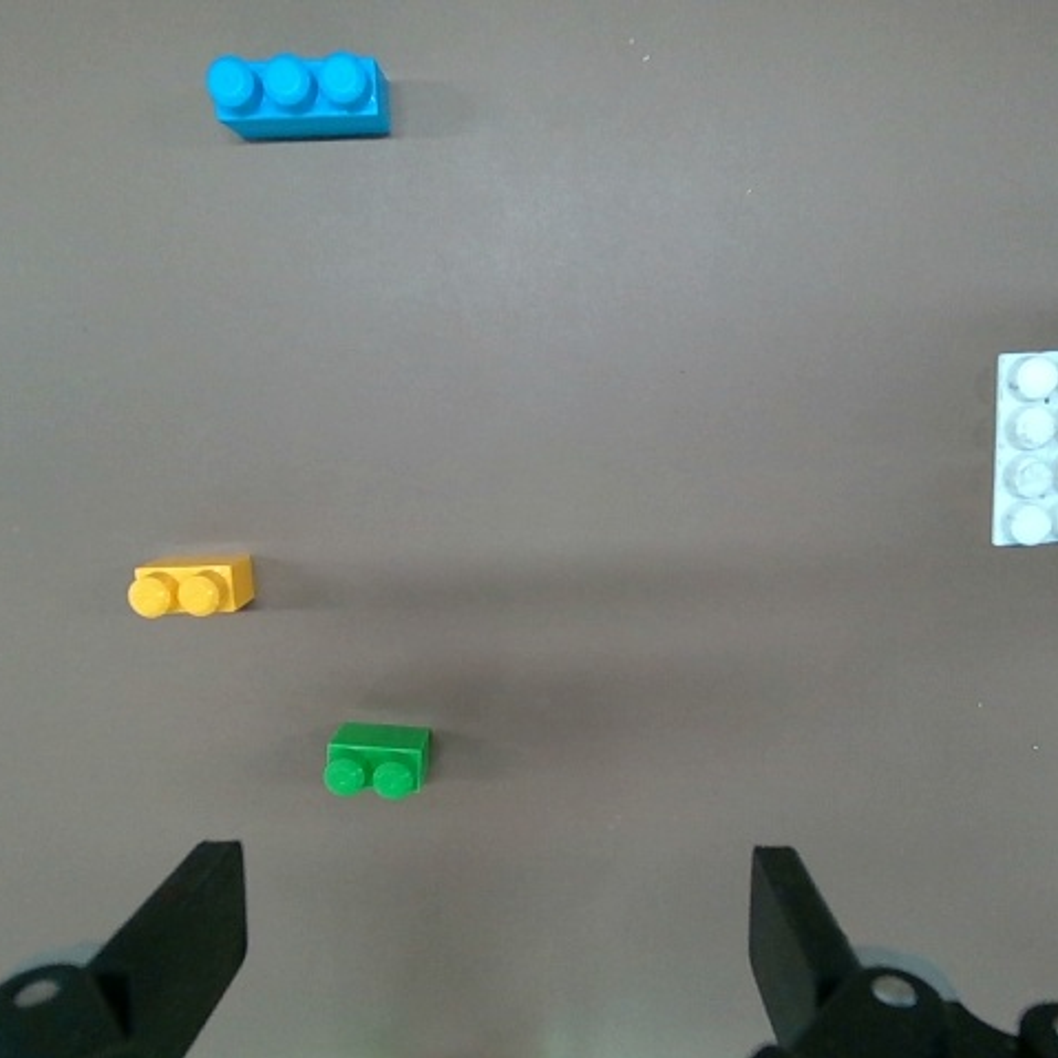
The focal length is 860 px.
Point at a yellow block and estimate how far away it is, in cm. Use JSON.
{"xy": [199, 586], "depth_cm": 53.5}
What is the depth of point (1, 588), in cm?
58.3
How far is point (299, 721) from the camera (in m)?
0.603
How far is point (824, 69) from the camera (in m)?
0.525
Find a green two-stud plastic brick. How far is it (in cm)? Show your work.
Location: (369, 756)
Opposite edges: (328, 758), (427, 763)
Span in the image = √((427 - 328)² + (763 - 758)²) = 99 px
Actual span ≈ 6.5 cm
Depth = focal length · actual span / span in the image = 860 · 6.5 / 99 = 56.5 cm
